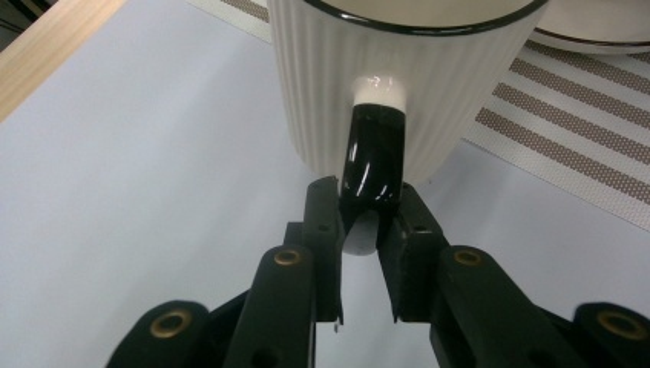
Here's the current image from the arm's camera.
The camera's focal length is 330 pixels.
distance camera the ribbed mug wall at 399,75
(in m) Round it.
0.08
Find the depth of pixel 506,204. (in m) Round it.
0.19
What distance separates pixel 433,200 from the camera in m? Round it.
0.19
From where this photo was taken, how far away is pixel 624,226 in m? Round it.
0.18
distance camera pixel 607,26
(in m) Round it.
0.21
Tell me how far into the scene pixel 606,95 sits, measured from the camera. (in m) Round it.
0.20
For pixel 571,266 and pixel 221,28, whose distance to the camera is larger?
pixel 221,28
